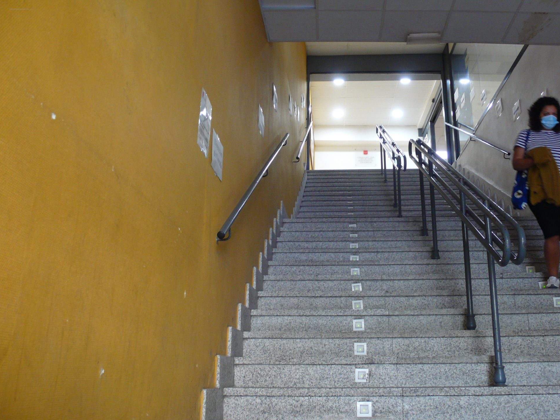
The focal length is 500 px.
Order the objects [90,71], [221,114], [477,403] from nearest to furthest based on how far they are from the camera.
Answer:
[90,71]
[477,403]
[221,114]

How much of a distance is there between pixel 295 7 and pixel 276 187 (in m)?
1.60

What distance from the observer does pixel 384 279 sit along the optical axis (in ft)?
11.0

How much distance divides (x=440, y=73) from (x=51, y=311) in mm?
9184

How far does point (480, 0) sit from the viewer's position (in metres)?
3.76

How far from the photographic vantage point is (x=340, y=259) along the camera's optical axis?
151 inches

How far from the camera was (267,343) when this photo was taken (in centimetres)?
271

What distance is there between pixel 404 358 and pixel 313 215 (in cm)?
321

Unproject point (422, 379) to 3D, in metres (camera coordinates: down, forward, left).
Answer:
(0.81, 2.34, -0.68)

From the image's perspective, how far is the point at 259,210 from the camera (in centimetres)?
367

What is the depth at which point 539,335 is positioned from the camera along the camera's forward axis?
2473 millimetres

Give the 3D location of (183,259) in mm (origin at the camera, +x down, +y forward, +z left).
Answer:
(192, 1961, 373)

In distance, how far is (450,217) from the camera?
4831 mm

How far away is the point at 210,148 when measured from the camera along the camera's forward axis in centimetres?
241

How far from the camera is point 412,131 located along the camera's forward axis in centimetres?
1322

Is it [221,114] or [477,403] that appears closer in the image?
[477,403]

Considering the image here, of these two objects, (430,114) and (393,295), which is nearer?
(393,295)

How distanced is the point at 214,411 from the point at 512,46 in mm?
5153

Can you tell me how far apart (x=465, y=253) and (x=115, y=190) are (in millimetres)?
2074

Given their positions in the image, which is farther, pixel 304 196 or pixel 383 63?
pixel 383 63

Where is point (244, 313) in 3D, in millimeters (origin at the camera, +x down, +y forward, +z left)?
(595, 2887, 202)

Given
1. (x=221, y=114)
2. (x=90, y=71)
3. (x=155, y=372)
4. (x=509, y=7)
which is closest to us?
(x=90, y=71)

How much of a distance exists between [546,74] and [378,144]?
30.6 feet
